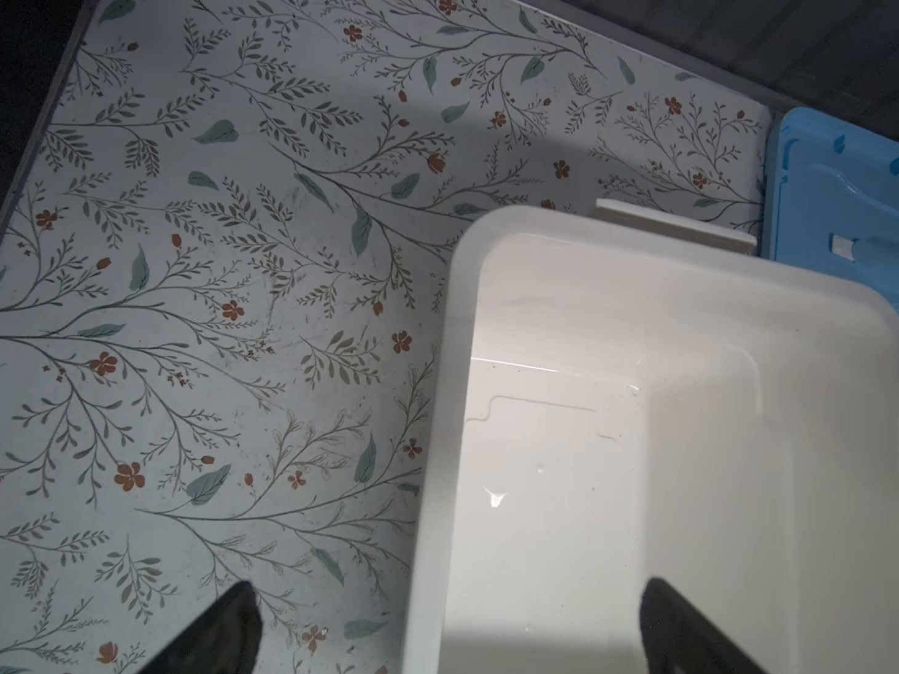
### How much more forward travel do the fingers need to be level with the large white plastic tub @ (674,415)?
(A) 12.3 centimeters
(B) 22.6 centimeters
(B) 22.6 centimeters

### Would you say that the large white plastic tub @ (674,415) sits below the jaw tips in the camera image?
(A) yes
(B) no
(B) no

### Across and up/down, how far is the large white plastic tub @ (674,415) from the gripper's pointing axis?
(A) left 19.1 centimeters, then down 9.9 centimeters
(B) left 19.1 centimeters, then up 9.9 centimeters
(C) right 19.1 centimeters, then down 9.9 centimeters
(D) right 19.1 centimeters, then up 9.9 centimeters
(C) right 19.1 centimeters, then down 9.9 centimeters

